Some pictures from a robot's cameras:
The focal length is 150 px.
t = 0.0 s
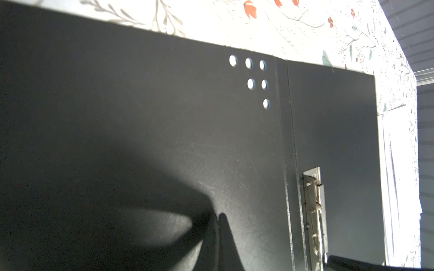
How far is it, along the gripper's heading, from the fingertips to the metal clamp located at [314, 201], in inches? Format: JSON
{"result_in": 1.6}

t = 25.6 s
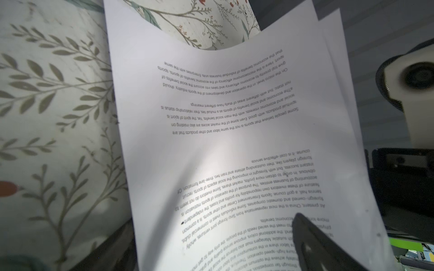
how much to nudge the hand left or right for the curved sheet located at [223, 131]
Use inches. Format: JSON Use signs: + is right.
{"right_in": 0.3}

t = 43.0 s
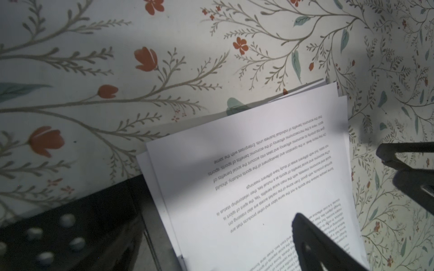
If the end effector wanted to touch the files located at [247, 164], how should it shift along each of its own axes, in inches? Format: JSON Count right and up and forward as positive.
{"right_in": 1.1, "up_in": 0.1, "forward_in": 2.0}

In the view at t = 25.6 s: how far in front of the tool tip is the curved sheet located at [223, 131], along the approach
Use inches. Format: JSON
{"result_in": 3.2}

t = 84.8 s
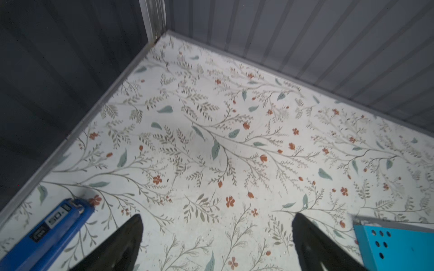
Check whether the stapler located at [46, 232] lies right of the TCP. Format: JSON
{"result": false}

